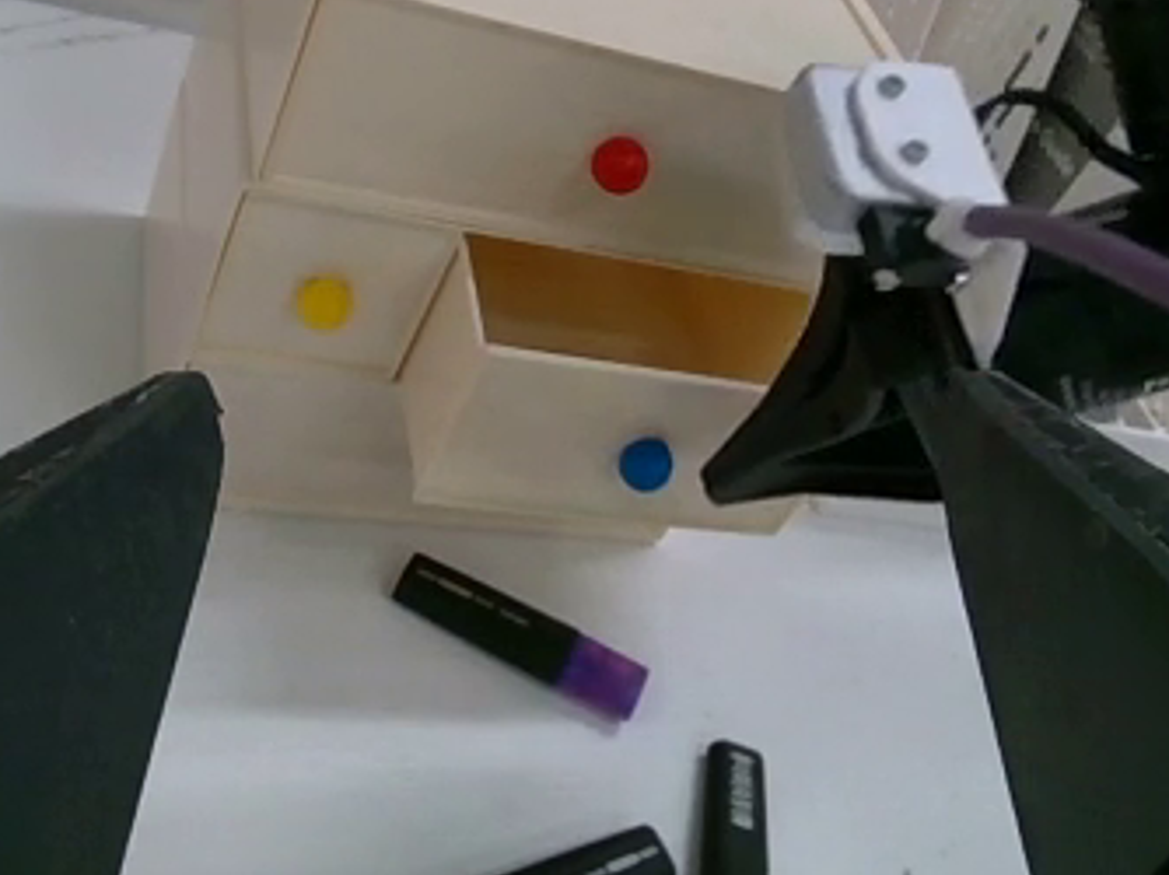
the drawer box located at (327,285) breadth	7 cm
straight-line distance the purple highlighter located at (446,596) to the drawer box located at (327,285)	14 cm
